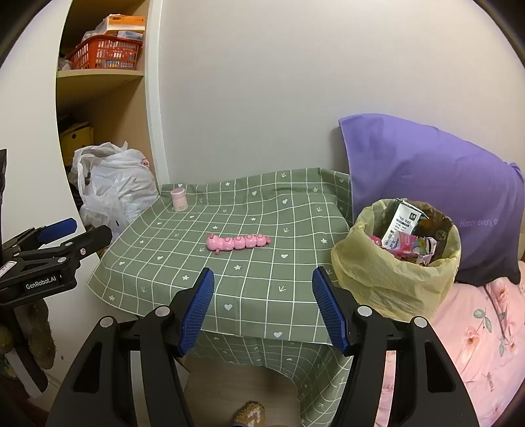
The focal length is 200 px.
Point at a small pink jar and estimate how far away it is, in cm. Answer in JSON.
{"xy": [179, 199], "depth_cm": 62.6}
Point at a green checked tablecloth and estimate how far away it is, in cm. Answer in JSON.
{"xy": [256, 296], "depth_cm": 34.7}
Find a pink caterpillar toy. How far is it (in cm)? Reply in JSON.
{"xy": [238, 242], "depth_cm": 45.5}
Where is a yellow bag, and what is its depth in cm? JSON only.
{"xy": [395, 263], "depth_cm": 24.3}
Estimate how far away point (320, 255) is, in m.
0.436
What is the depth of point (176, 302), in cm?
8.5
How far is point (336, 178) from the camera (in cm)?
54.2
